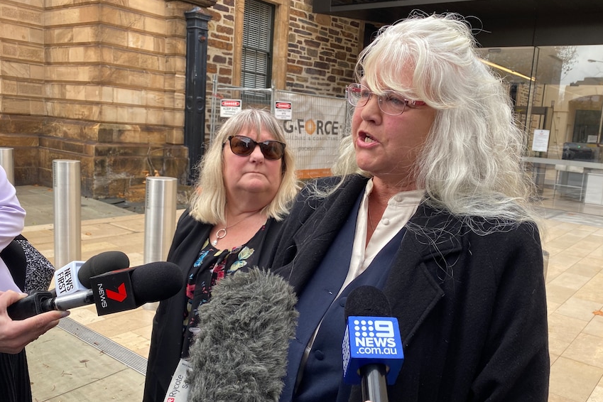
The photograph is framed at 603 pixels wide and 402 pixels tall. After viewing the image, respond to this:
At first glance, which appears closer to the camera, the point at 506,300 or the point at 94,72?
the point at 506,300

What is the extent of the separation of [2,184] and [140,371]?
2200 millimetres

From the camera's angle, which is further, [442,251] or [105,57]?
[105,57]

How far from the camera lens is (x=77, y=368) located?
150 inches

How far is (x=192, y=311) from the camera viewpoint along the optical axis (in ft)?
7.93

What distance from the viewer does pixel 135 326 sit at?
4648mm

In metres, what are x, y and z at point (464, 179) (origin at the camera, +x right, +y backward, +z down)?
(0.53, -1.65, -0.07)

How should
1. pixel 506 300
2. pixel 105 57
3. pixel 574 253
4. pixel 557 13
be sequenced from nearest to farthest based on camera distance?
pixel 506 300 → pixel 574 253 → pixel 105 57 → pixel 557 13

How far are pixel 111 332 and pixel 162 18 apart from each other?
8110 mm

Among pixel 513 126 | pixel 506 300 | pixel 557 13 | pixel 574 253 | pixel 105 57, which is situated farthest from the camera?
pixel 557 13

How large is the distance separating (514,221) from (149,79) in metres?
10.3

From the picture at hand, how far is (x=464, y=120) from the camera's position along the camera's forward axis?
1681 millimetres

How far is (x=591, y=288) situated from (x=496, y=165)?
574 centimetres

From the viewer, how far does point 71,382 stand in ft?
11.8

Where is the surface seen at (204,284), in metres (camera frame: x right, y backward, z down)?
(-0.47, -2.42, 0.40)

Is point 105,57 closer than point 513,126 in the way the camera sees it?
No

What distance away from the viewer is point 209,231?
277 cm

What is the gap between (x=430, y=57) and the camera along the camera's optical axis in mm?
1628

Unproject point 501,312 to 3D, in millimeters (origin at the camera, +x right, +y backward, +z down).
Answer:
(573, -1447, 319)

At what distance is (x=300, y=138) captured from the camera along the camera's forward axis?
10788 mm

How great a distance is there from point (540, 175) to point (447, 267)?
12726 millimetres

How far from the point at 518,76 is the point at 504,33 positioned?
1257 mm

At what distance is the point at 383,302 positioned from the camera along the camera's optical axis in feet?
4.06
